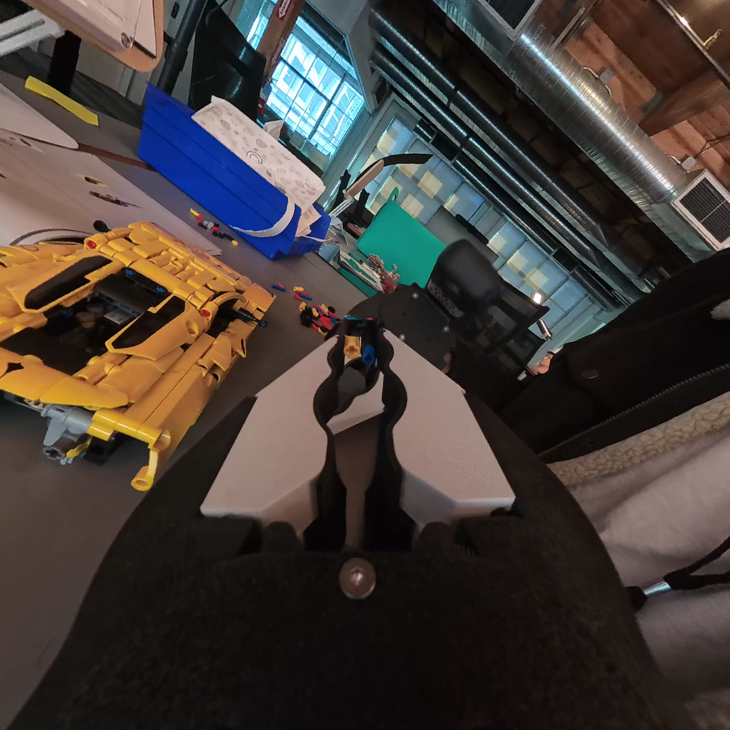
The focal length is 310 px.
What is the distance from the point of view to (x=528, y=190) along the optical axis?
491.6 cm

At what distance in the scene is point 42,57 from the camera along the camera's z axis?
99.97 inches

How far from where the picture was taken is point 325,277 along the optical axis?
677 millimetres

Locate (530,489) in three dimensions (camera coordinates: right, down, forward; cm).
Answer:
(3.7, 2.8, 6.8)

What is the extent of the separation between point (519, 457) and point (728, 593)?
8.91 inches

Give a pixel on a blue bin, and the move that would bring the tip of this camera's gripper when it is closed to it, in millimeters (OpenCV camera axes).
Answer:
(221,185), offset (-229, -272, 337)

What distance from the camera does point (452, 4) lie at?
2.709 m

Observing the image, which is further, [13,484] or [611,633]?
[13,484]

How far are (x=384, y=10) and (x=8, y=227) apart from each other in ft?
21.064

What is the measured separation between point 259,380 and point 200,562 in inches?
8.98

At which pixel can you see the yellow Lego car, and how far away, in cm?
[118,335], 13.8 cm

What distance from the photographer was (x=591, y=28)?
2858 millimetres

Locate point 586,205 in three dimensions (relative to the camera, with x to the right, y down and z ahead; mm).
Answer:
(3258, -2352, 4505)

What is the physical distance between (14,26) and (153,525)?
0.552 metres

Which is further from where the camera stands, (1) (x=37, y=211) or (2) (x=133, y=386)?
(1) (x=37, y=211)

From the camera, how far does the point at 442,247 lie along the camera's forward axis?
4.531 ft

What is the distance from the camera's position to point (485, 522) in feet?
0.203

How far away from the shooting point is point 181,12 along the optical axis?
3.550 m

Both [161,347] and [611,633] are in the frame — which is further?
[161,347]
